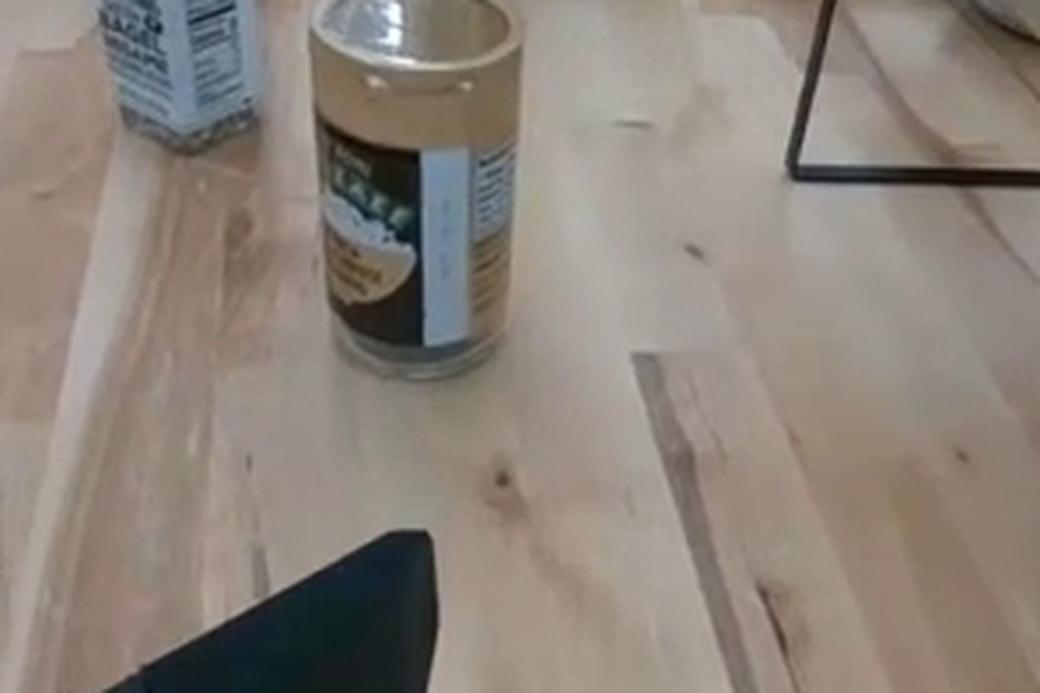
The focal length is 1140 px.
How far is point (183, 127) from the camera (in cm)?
43.5
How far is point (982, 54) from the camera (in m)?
0.628
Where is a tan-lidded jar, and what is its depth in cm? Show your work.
Location: (435, 78)
Endpoints: (320, 178), (512, 178)
Apparent size = 512 - 320 = 192 px
Real size: about 5.5 cm
Distance from the camera = focal length * real size / apparent size = 1140 * 5.5 / 192 = 32.7 cm
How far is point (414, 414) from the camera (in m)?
0.359
